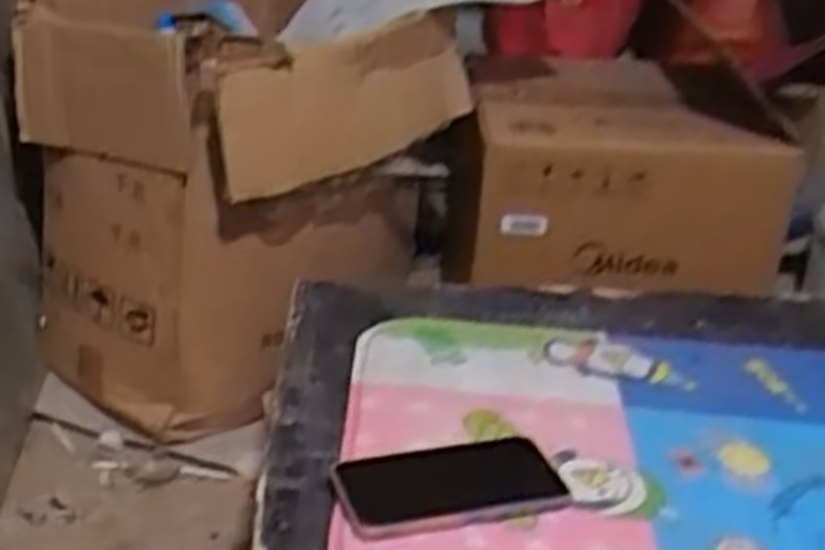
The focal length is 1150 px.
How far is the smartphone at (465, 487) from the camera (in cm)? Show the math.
Edges: (341, 503), (557, 470)
True size parallel to the image plane ≈ 14.9 cm
Size in the image = √((557 - 341)² + (503 - 470)²) = 219 px
Distance = focal length × true size / size in the image = 1150 × 14.9 / 219 = 78.2 cm
